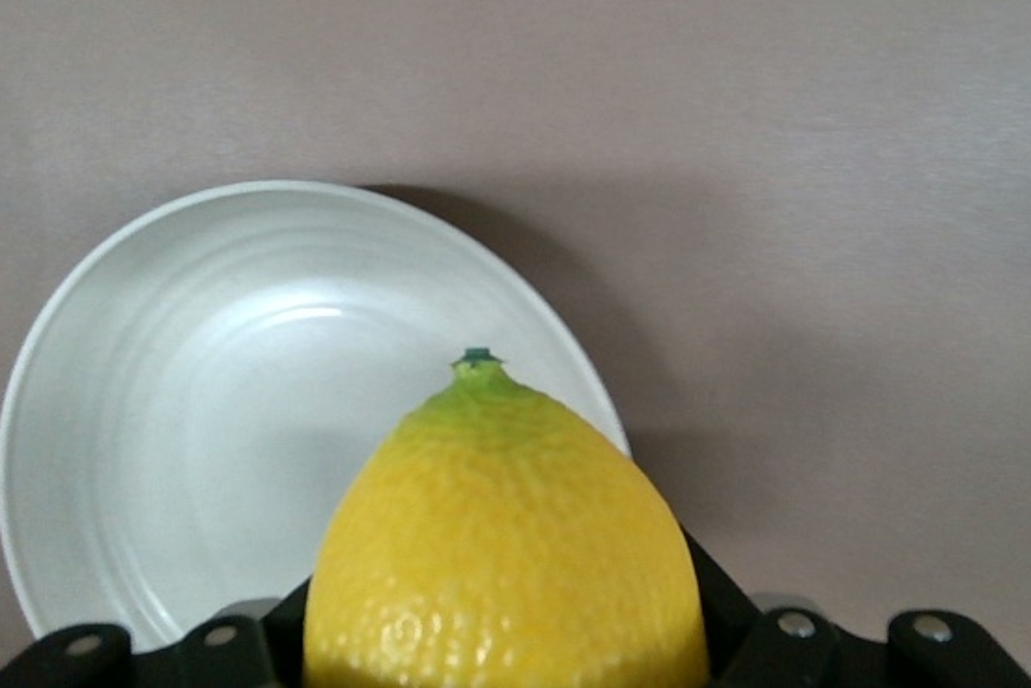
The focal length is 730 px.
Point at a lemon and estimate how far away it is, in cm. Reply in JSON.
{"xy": [505, 559], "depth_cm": 10.3}
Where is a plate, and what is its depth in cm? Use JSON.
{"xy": [180, 384], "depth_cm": 23.7}
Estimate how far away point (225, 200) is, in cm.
21.4
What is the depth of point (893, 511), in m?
0.22
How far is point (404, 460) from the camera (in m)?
0.12
